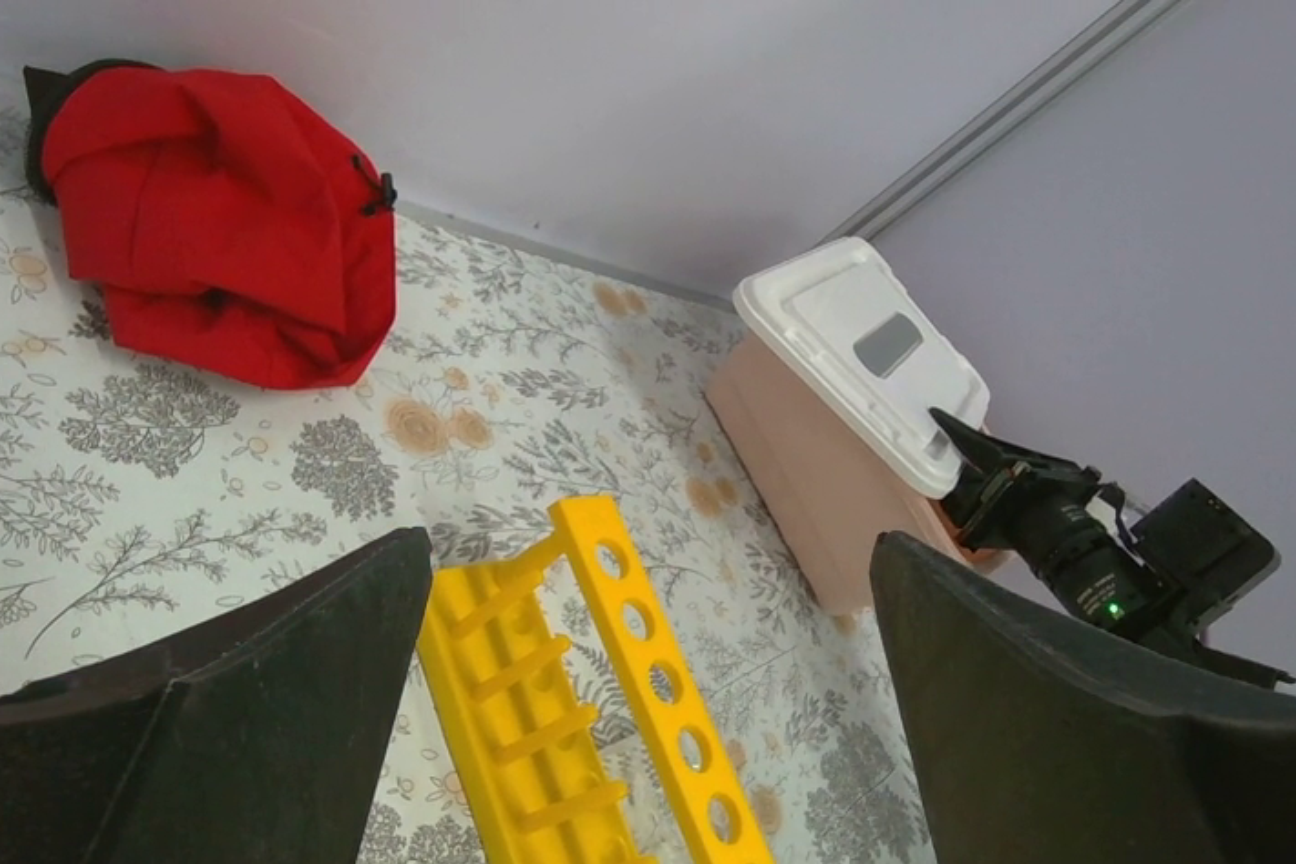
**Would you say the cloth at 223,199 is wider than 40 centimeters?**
no

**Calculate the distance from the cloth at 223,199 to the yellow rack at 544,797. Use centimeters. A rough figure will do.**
33

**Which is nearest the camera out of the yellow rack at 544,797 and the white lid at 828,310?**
yellow rack

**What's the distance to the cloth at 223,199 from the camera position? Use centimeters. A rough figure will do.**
37

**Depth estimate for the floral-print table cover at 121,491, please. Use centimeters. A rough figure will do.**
32

